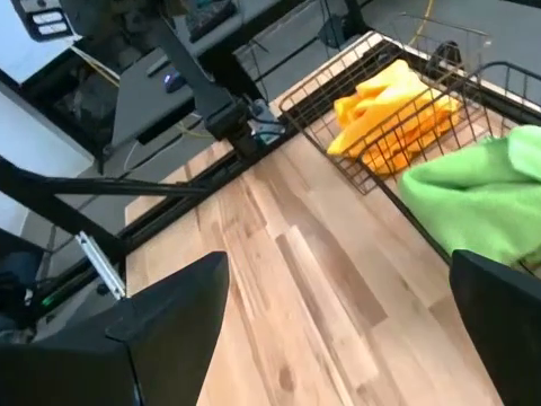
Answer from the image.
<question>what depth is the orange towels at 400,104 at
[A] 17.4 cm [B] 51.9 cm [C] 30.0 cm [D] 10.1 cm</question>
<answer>B</answer>
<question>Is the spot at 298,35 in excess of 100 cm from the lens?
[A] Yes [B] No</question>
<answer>A</answer>
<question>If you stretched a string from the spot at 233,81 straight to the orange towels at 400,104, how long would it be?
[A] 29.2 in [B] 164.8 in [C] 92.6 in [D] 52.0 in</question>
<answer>A</answer>
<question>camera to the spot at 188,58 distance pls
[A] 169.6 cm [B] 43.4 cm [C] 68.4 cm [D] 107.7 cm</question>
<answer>C</answer>
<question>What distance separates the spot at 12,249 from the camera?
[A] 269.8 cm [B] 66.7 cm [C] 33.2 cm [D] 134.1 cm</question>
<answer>A</answer>
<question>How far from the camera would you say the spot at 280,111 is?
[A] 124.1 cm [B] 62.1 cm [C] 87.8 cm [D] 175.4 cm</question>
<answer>C</answer>
